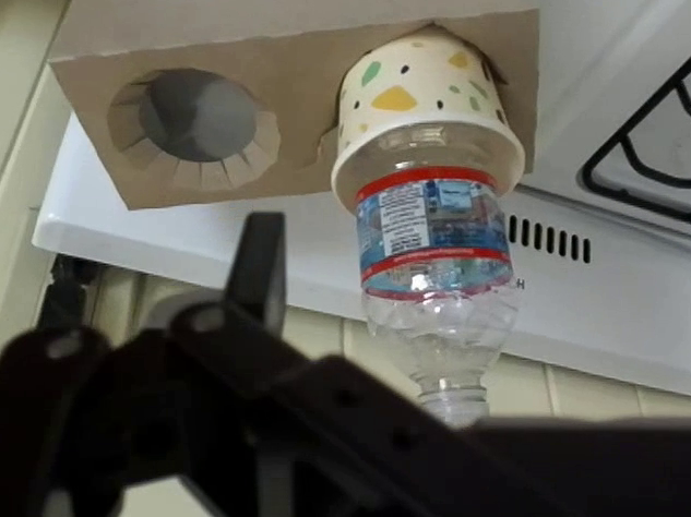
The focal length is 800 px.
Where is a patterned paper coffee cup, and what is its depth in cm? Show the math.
Position in the image: (420, 80)
Opposite edges: (340, 123), (502, 107)
Span in the image = sqrt((502 - 340)**2 + (123 - 107)**2) = 163 px
Real span ~ 6.9 cm
Depth = focal length * real span / span in the image = 800 * 6.9 / 163 = 33.9 cm
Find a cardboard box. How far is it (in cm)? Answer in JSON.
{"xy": [265, 16], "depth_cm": 35.4}
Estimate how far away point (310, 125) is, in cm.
38.6
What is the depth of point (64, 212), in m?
0.470
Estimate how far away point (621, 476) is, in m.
0.087
